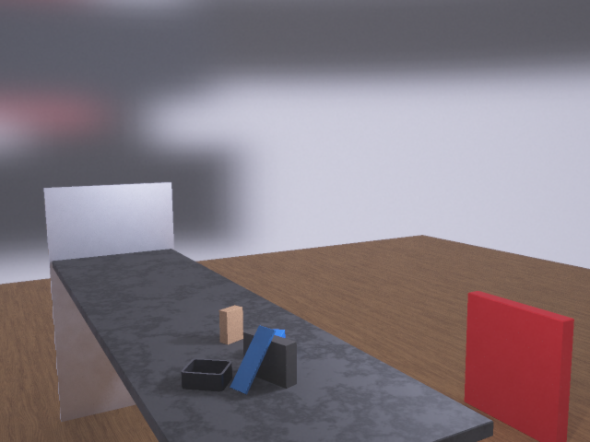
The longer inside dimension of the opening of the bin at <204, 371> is 79 mm.
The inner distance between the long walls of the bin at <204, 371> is 66 mm.
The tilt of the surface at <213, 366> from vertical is 0 degrees.
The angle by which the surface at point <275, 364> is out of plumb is 0 degrees.
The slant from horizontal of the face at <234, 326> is 90 degrees.
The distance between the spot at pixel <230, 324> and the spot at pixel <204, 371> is 196 mm.
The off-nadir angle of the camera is 82 degrees.
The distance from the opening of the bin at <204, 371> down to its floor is 30 mm.
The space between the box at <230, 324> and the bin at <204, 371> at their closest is 179 mm.
